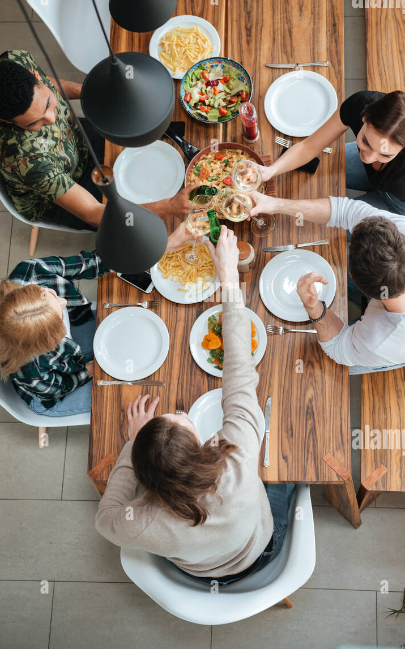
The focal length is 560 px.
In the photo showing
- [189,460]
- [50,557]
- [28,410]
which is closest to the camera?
[189,460]

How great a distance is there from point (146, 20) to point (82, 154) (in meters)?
1.10

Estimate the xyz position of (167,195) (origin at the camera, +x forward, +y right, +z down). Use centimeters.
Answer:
(212, -13, -49)

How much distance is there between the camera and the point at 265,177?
2034 millimetres

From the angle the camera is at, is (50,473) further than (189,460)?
Yes

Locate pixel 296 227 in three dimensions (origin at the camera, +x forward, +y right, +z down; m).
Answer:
(2.04, 0.35, -0.36)

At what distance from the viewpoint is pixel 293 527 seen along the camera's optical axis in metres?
1.97

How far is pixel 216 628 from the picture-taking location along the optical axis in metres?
2.60

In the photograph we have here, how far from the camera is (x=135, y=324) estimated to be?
79.4 inches

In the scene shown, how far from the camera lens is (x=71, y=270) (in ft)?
7.17

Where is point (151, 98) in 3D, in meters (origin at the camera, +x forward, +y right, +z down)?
(1.26, -0.12, -0.51)

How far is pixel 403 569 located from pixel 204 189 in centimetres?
197

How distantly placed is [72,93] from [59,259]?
3.21 feet

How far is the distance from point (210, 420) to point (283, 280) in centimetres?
56

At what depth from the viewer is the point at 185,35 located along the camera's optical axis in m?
2.21

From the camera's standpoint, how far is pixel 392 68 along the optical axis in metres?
2.49

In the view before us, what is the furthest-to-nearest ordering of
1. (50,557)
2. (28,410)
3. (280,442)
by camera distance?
(50,557) > (28,410) > (280,442)

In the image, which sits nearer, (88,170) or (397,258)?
(397,258)

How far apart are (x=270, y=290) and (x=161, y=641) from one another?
1767 mm

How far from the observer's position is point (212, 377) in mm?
1936

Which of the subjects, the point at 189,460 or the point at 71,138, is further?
the point at 71,138

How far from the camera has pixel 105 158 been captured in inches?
86.6

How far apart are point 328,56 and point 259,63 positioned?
0.27m
